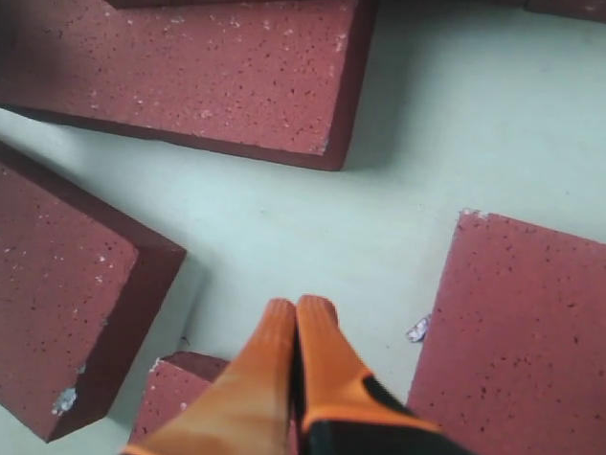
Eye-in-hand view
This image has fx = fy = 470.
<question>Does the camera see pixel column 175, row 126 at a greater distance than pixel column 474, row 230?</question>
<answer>yes</answer>
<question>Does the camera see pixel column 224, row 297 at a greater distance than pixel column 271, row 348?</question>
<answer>yes</answer>
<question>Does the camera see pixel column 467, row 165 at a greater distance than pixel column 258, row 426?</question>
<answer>yes</answer>
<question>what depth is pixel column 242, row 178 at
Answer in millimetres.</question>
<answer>about 302 millimetres</answer>
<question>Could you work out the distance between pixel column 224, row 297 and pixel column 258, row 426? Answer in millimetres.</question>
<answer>about 237 millimetres</answer>
